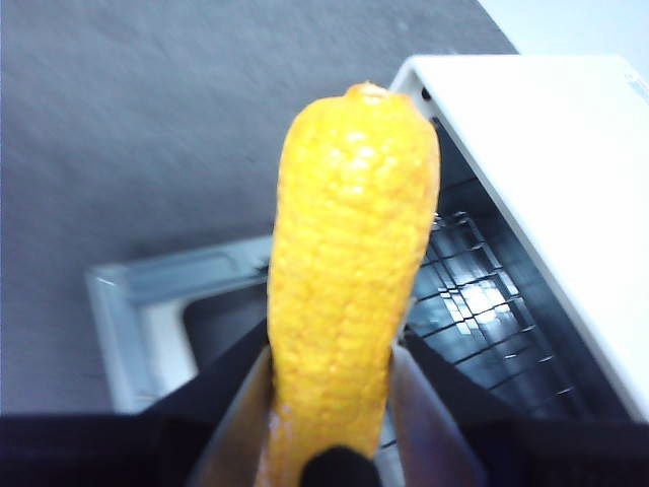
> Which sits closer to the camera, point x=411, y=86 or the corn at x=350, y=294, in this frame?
the corn at x=350, y=294
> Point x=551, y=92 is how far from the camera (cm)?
30 cm
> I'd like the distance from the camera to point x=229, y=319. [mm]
338 mm
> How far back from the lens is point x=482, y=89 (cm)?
28 cm
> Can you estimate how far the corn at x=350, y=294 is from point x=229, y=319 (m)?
0.26 m
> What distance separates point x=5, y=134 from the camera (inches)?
14 in
